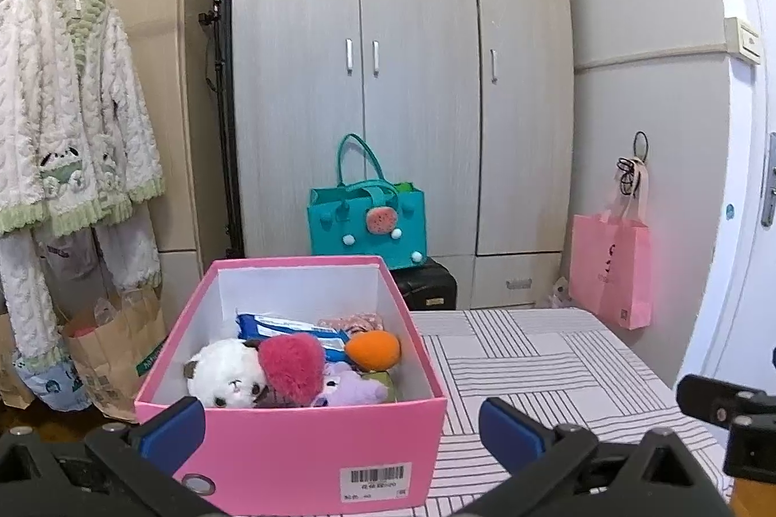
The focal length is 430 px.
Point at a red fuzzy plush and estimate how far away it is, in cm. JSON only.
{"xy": [291, 369], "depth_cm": 35.5}
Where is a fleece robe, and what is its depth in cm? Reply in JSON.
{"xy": [65, 120], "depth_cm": 77.3}
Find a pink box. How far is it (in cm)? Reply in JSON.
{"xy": [311, 447], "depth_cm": 26.8}
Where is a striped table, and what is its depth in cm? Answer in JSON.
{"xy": [535, 361], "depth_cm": 49.9}
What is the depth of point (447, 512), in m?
0.302
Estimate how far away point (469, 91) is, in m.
1.111
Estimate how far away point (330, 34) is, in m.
1.012
